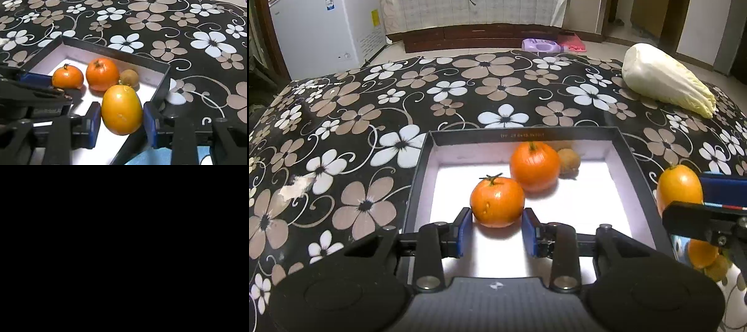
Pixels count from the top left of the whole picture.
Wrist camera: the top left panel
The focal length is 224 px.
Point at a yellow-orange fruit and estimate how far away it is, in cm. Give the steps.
Position in the image: (122, 109)
Opposite edges: (122, 84), (122, 135)
Span in pixels = 135 - 84 = 51 px
True span ≈ 3.4 cm
Distance = focal length × true span / span in pixels = 224 × 3.4 / 51 = 14.9 cm
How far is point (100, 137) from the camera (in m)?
0.23
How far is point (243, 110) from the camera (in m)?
0.24
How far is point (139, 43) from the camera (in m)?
0.36
